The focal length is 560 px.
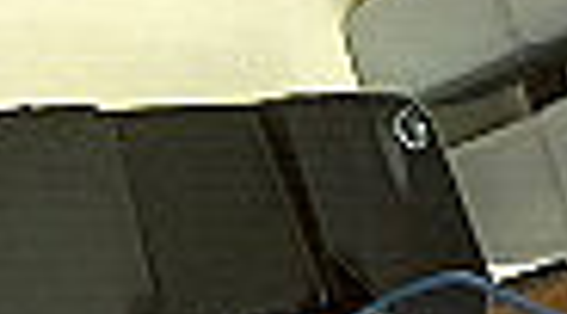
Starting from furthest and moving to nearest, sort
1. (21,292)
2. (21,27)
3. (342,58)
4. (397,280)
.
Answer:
(342,58) → (21,27) → (397,280) → (21,292)

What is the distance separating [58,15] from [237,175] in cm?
42.0

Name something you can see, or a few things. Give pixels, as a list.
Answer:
- thin blue cable (459, 280)

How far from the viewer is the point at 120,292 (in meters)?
0.461

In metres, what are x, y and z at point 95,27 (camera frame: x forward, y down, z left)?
(0.843, -0.193, 0.282)

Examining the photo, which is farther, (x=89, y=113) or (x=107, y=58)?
(x=107, y=58)

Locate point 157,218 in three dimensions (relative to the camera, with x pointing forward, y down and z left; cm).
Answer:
(53.5, 6.0, 12.3)

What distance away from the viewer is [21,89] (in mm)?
763

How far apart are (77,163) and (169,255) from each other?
12.1 cm

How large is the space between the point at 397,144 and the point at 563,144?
22.6 cm

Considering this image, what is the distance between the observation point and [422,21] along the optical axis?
0.879 meters

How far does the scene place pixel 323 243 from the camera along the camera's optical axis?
22.88 inches

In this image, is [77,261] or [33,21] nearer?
[77,261]

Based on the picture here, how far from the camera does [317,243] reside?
0.585 metres

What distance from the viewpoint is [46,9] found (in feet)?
2.672

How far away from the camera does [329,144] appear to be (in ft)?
2.094

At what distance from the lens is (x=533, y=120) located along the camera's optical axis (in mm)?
784

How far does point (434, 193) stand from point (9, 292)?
489 mm
